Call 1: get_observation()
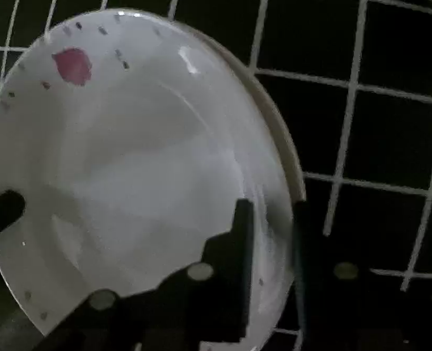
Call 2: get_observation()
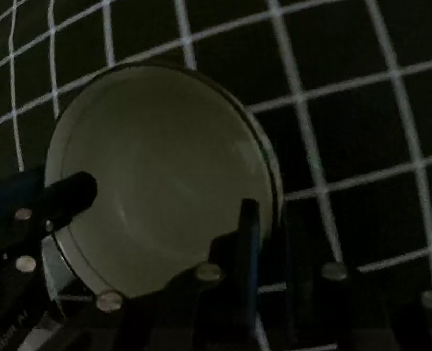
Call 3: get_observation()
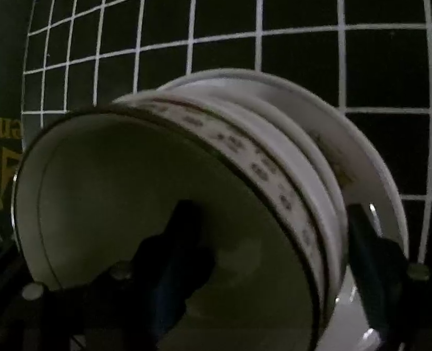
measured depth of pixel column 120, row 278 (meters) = 0.09
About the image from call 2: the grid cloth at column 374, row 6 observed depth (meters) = 0.15
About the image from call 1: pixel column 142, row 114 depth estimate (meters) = 0.14
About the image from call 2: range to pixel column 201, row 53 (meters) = 0.19
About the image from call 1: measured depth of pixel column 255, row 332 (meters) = 0.11
